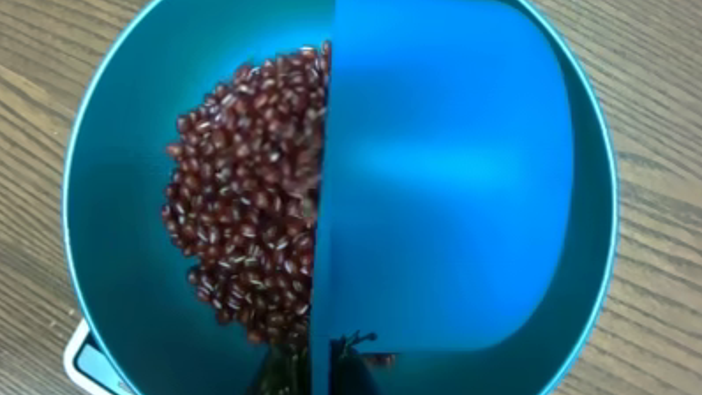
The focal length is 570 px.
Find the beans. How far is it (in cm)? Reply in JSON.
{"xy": [238, 210], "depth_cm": 21.0}
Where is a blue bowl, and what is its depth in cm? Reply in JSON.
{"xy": [103, 186], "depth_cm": 18.5}
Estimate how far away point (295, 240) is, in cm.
20.9
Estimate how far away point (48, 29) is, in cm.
27.7
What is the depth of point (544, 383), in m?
0.17
